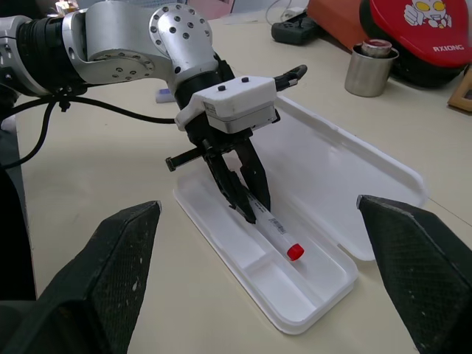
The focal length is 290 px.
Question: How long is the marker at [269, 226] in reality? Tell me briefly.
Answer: Estimated 6.5 cm.

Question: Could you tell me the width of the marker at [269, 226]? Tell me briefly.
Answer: About 2.1 cm.

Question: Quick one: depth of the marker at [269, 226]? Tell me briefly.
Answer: Close to 27.6 cm.

